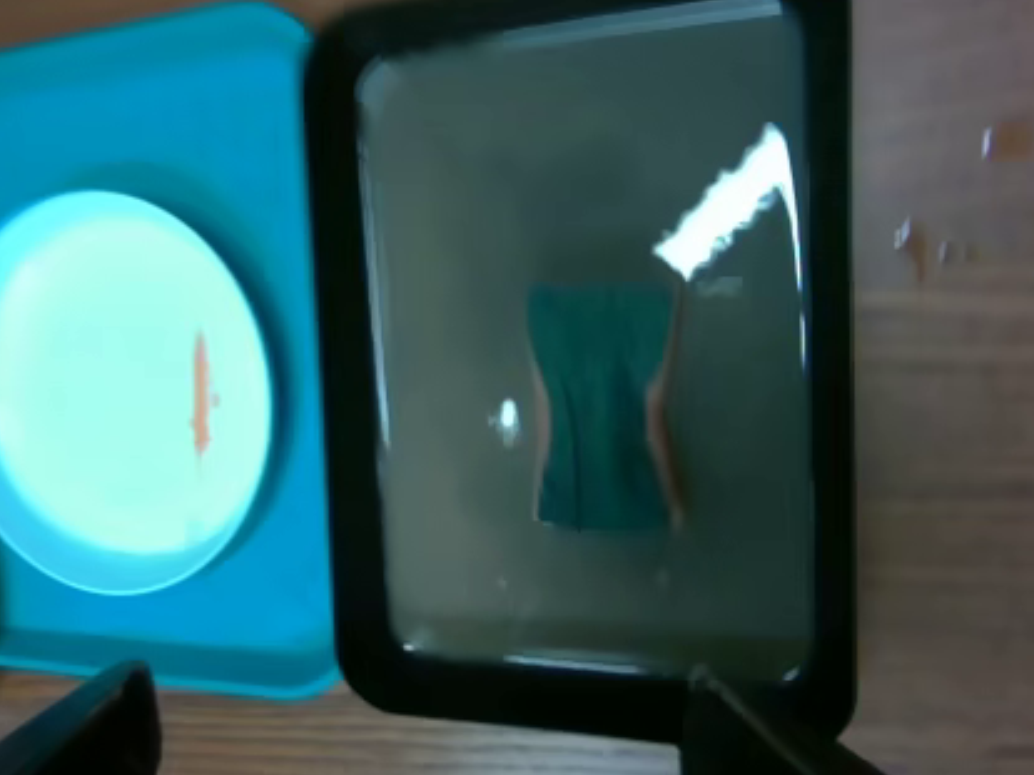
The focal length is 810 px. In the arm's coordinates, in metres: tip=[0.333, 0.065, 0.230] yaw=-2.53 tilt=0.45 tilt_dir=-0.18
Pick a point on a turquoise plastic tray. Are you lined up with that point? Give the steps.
Turquoise plastic tray: pixel (143, 110)
Going straight down, the gripper lands at: (605, 439)
Offset right in the picture ~ -0.217 m
Offset up in the picture ~ 0.139 m
Picture right, in the arm's axes = (cos(yaw), sin(yaw)) = (cos(-2.53), sin(-2.53)) = (-0.819, -0.574)
Picture up, in the arm's axes = (-sin(yaw), cos(yaw)) = (0.574, -0.819)
Move = offset right * picture right + offset up * picture up = -0.217 * (-0.819, -0.574) + 0.139 * (0.574, -0.819) = (0.258, 0.011) m
New position = tip + move = (0.333, 0.065) + (0.258, 0.011) = (0.591, 0.076) m
Length of the move = sqrt(0.258**2 + 0.011**2) = 0.258 m
Lined up (within 0.02 m)? 0.258 >= 0.02, so no
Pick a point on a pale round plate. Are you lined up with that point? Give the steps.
Pale round plate: pixel (105, 362)
Going straight down, the gripper lands at: (605, 439)
Offset right in the picture ~ -0.239 m
Offset up in the picture ~ 0.021 m
Picture right, in the arm's axes = (cos(yaw), sin(yaw)) = (cos(-2.53), sin(-2.53)) = (-0.819, -0.574)
Picture up, in the arm's axes = (-sin(yaw), cos(yaw)) = (0.574, -0.819)
Move = offset right * picture right + offset up * picture up = -0.239 * (-0.819, -0.574) + 0.021 * (0.574, -0.819) = (0.208, 0.120) m
New position = tip + move = (0.333, 0.065) + (0.208, 0.120) = (0.541, 0.185) m
Length of the move = sqrt(0.208**2 + 0.120**2) = 0.240 m
Lined up (within 0.02 m)? 0.240 >= 0.02, so no
